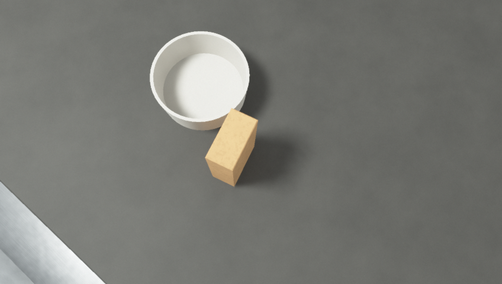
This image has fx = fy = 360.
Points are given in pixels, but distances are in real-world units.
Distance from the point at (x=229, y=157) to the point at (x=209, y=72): 161 mm
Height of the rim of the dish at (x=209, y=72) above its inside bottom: 38 mm
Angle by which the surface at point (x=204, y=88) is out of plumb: 90°
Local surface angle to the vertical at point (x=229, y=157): 90°
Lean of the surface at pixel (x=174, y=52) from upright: 5°
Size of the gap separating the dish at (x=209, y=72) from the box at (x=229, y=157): 15 mm
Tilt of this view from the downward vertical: 16°
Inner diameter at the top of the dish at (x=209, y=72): 102 mm
